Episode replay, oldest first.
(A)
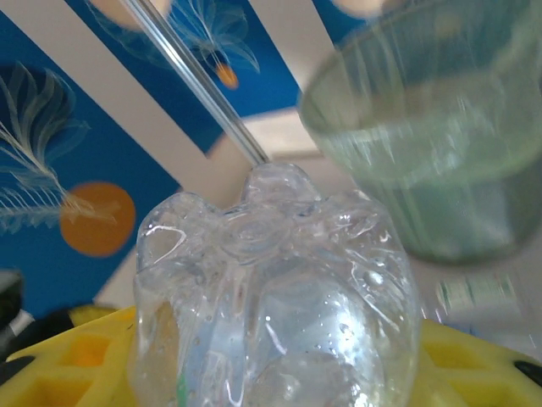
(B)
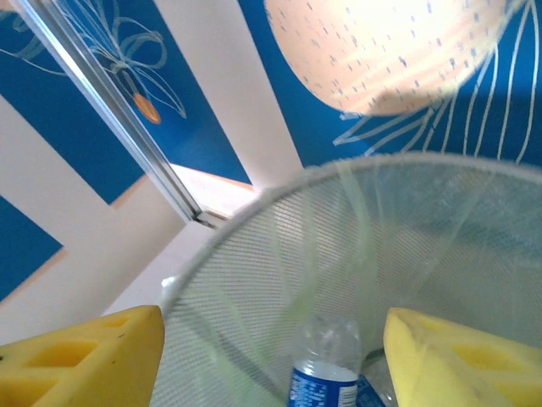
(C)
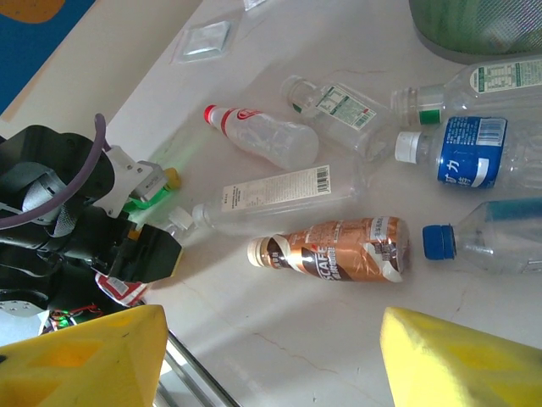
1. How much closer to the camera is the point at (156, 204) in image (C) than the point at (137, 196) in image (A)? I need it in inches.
11.0 in
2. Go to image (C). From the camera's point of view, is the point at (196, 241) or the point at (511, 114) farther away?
The point at (196, 241)
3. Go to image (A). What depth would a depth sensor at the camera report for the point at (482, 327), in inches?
Approximately 14.3 in
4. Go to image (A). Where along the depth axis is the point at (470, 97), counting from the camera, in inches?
Approximately 10.3 in
